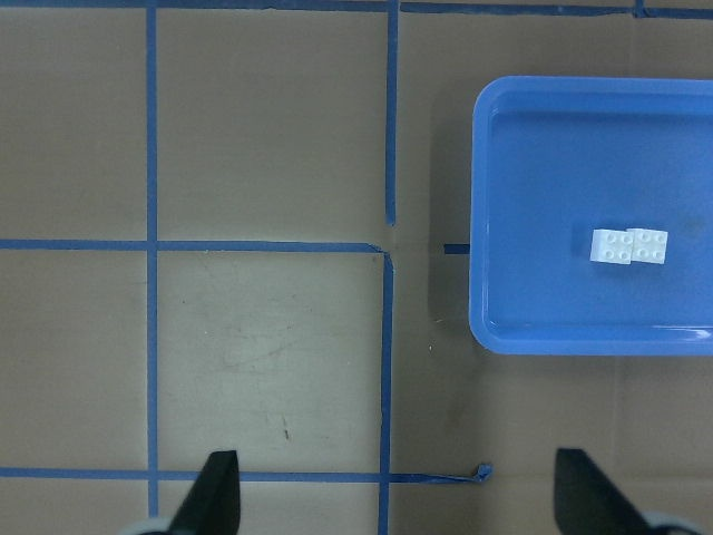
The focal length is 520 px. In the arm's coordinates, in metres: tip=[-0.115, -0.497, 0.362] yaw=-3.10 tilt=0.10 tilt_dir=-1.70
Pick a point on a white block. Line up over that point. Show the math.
White block: at (613, 245)
Going straight down, the gripper lands at: (368, 322)
Offset right in the image ~ 0.240 m
Offset up in the image ~ 0.072 m
Image right, in the arm's axes = (cos(yaw), sin(yaw)) = (cos(-3.10), sin(-3.10)) = (-0.999, -0.042)
Image up, in the arm's axes = (-sin(yaw), cos(yaw)) = (0.042, -0.999)
Move = offset right * image right + offset up * image up = 0.240 * (-0.999, -0.042) + 0.072 * (0.042, -0.999) = (-0.237, -0.082) m
New position = tip + move = (-0.115, -0.497) + (-0.237, -0.082) = (-0.352, -0.579) m
Length of the move = sqrt((-0.237)**2 + (-0.082)**2) = 0.251 m
Lined up before moving (within 0.02 m)? 0.251 >= 0.02, so no
